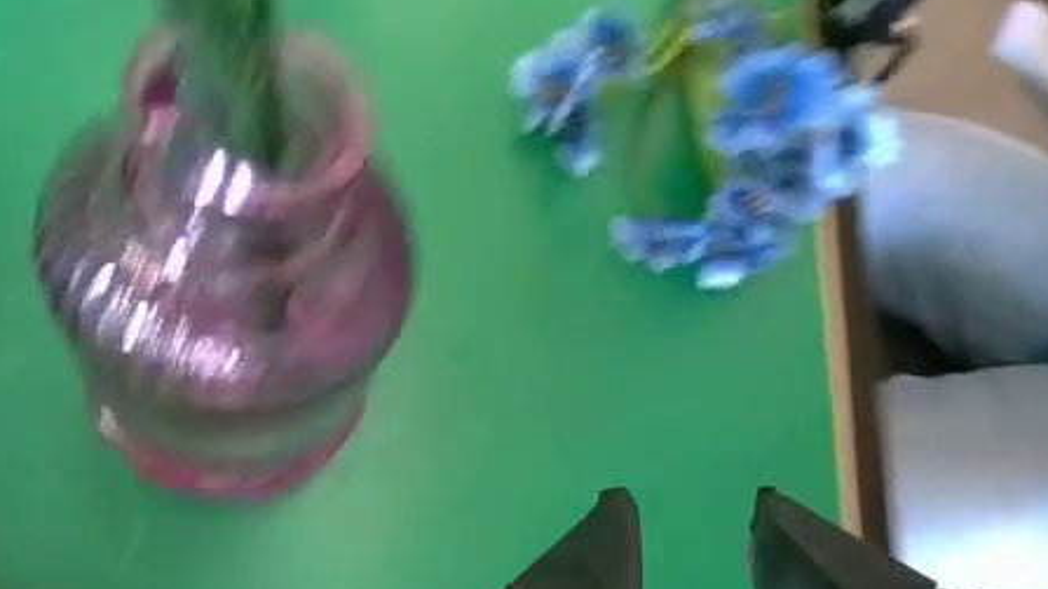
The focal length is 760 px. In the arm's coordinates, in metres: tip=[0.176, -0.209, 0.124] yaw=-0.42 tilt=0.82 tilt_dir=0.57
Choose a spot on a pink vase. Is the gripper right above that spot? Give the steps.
Pink vase: pixel (223, 268)
Going straight down, the gripper lands at: (438, 580)
Gap right in the image ≈ -0.066 m
Gap up in the image ≈ 0.036 m
Image right, in the arm's axes = (cos(yaw), sin(yaw)) = (cos(-0.42), sin(-0.42)) = (0.913, -0.408)
Image up, in the arm's axes = (-sin(yaw), cos(yaw)) = (0.408, 0.913)
Move = gap right · image right + gap up · image up = -0.066 · (0.913, -0.408) + 0.036 · (0.408, 0.913) = (-0.046, 0.060) m
New position = tip + move = (0.176, -0.209) + (-0.046, 0.060) = (0.130, -0.149) m
Length of the move = √((-0.046)² + 0.060²) = 0.076 m
Lined up (within 0.02 m)? 0.076 ≥ 0.02, so no
